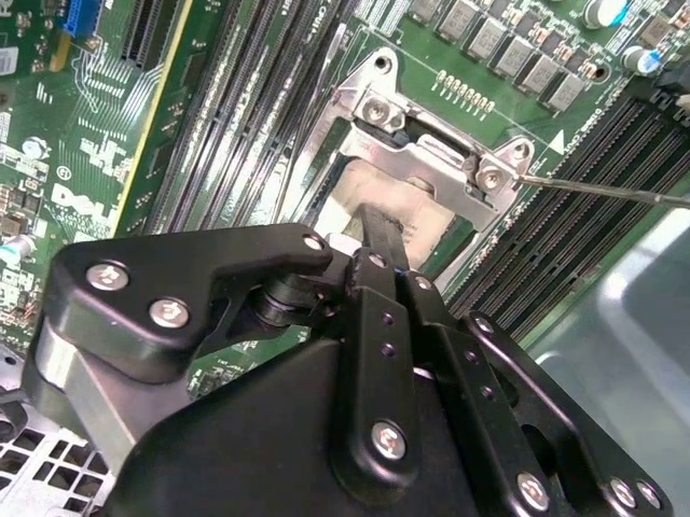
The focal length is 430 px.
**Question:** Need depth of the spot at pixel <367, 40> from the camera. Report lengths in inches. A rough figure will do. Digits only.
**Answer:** 5

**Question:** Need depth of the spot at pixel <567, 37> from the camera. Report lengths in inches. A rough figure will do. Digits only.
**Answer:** 5

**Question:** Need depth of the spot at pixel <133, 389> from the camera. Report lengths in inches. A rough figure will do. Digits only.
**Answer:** 3

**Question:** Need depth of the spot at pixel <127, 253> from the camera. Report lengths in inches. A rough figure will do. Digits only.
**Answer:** 3

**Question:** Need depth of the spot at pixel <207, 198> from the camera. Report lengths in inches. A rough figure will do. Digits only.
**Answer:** 6

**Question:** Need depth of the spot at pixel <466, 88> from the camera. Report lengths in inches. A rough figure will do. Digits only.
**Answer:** 5

